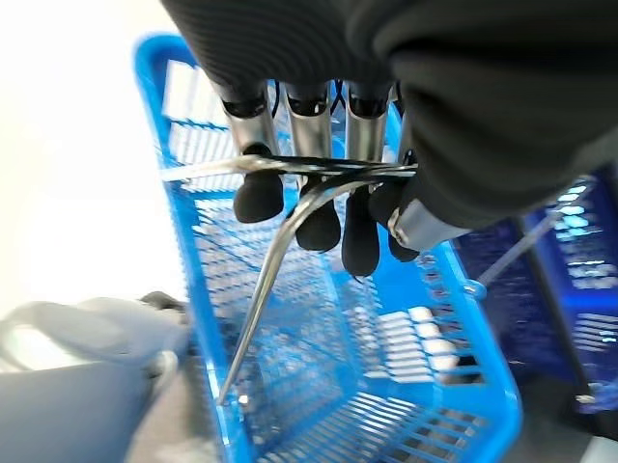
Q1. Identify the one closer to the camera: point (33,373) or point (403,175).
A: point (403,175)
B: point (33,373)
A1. A

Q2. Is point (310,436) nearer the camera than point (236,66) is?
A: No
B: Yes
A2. A

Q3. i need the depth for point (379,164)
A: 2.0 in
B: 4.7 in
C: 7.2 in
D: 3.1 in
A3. B

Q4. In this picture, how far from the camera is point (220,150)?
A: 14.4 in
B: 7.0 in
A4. A

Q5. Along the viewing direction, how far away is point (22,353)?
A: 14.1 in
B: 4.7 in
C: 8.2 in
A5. C

